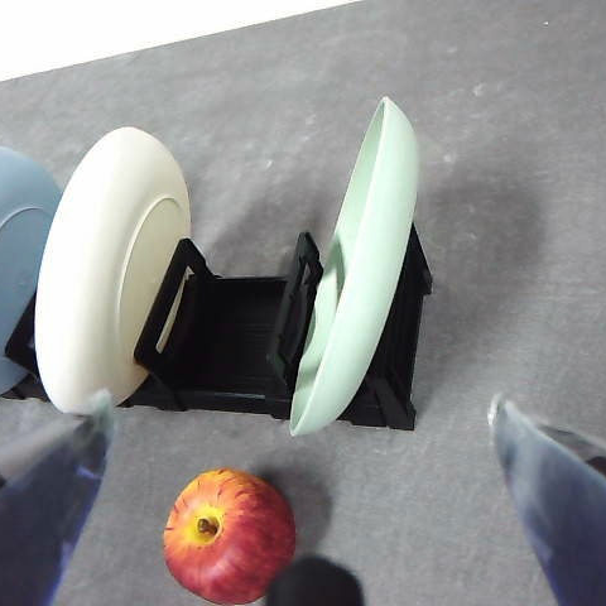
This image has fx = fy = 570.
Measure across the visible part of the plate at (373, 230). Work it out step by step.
Physical size ~ 16.4 cm
Opposite edges: (315, 429), (406, 117)
Apparent size = sqrt((406 - 315)**2 + (429 - 117)**2) = 325 px
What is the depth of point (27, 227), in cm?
43.9
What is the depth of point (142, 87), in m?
0.776
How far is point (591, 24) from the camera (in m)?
0.525
